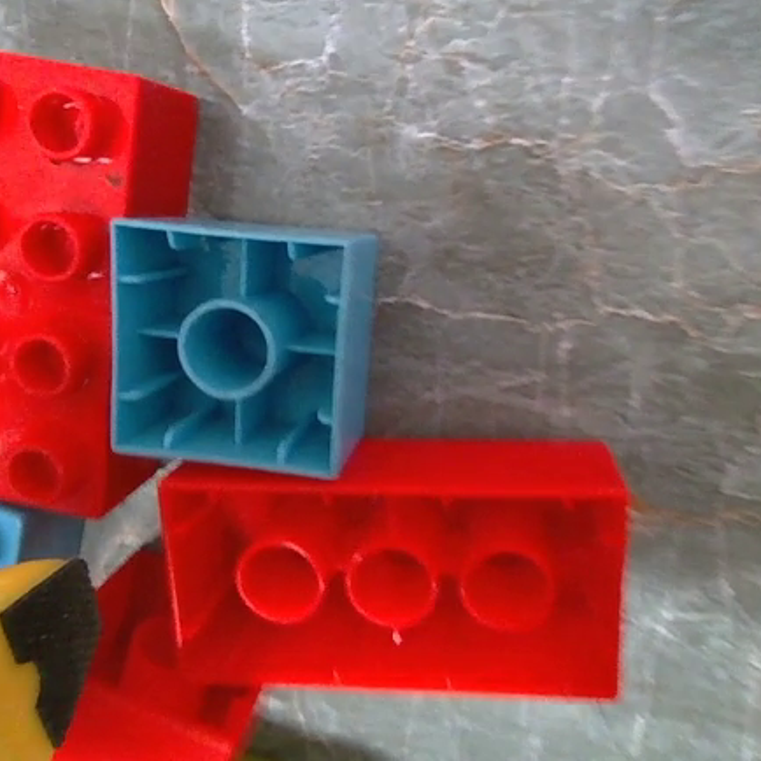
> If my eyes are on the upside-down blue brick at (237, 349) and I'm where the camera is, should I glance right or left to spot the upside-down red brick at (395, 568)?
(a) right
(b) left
(a) right
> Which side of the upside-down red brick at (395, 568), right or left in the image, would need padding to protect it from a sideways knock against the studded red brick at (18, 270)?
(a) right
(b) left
(b) left
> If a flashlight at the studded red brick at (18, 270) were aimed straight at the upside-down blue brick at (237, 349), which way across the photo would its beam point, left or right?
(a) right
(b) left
(a) right
